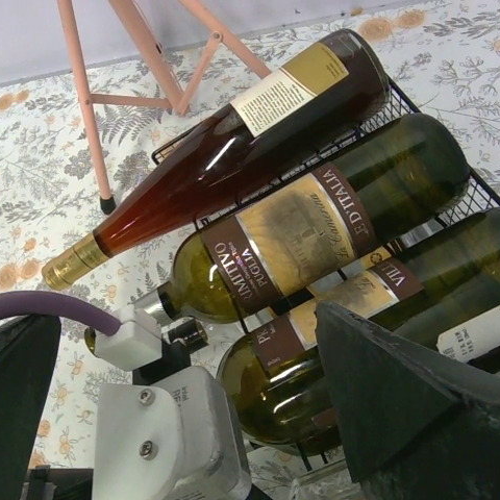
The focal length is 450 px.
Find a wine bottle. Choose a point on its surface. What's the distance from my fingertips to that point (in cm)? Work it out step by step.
Where the fingertips would meet: pixel (187, 310), depth ~ 14.9 cm
Wine bottle: pixel (267, 132), depth ~ 33.7 cm
Forward = object depth - fingertip depth = 33.7 - 14.9 = 18.8 cm
Right of the fingertips ~ 5.9 cm
Down from the fingertips ~ -11.0 cm
Total distance = sqrt(forward**2 + right**2 + down**2) = sqrt(18.8**2 + 5.9**2 + (-11.0)**2) = 22.6 cm
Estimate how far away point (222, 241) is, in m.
0.306
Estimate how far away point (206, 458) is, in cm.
13.4
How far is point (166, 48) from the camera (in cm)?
68.7
